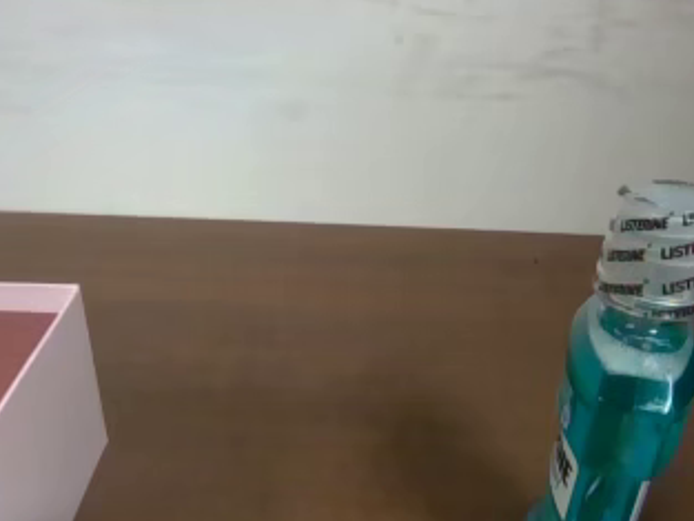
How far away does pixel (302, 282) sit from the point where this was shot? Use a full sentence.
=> The image puts pixel (302, 282) at a depth of 21.0 inches.
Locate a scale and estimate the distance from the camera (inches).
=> This photo doesn't show any scale.
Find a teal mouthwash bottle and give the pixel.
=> (615, 462)
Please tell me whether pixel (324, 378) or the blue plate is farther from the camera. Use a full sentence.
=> I can't answer that: there isn't a blue plate in the photo.
